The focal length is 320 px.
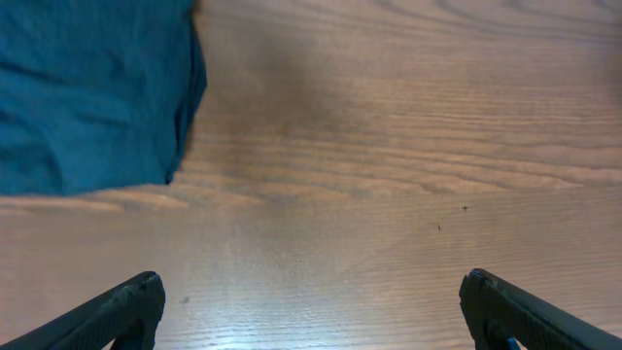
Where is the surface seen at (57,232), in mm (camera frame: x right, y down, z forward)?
(-230, 51, 281)

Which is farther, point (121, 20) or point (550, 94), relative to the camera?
point (550, 94)

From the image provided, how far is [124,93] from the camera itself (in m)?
0.278

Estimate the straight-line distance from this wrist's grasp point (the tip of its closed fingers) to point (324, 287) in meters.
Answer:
0.224

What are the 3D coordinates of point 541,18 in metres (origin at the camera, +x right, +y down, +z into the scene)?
(0.299, -0.205, 0.410)

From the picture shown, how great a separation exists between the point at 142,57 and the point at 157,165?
10.6 cm

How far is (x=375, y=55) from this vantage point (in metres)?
0.362

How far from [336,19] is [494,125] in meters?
0.222

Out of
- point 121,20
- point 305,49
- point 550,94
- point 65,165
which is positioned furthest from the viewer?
point 550,94

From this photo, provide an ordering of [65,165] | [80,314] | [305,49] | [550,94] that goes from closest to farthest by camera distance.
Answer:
[80,314]
[65,165]
[305,49]
[550,94]

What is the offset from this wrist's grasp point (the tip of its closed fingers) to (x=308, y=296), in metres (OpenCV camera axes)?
(-0.004, 0.082, 0.208)

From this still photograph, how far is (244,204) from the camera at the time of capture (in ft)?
1.017

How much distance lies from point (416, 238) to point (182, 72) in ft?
0.922

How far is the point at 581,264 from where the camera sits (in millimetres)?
352

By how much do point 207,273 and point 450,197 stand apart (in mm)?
262

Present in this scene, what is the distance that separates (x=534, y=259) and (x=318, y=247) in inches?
9.50

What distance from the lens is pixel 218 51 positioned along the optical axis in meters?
0.335

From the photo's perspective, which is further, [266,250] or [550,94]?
[550,94]

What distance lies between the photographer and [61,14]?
11.04 inches

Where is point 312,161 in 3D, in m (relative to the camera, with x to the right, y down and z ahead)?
(-0.002, -0.014, 0.328)

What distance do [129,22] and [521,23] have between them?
457mm

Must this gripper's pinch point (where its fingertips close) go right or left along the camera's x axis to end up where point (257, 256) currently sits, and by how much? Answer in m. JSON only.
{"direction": "left", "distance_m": 0.054}

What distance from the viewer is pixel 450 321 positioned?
1.044 feet

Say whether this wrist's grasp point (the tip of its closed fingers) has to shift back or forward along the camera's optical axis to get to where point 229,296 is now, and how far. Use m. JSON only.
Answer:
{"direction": "forward", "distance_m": 0.197}

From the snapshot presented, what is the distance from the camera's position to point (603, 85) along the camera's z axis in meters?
0.404

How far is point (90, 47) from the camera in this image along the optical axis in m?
0.282

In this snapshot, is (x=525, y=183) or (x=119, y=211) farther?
(x=525, y=183)
